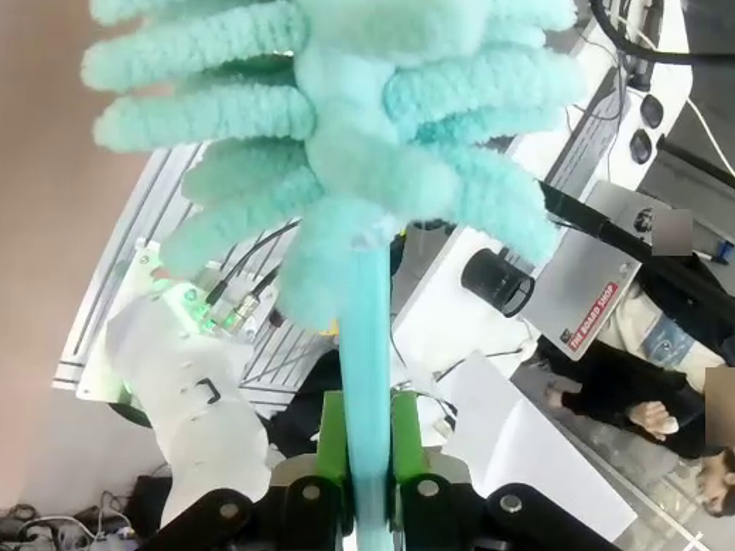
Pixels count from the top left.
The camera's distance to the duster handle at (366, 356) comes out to 10.0cm.
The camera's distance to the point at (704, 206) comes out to 211.5cm.
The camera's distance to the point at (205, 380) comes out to 53.0cm.
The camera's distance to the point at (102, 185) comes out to 37.2cm.
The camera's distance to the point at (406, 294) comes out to 83.6cm.
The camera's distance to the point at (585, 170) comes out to 92.8cm.
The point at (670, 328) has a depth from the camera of 142.8cm.
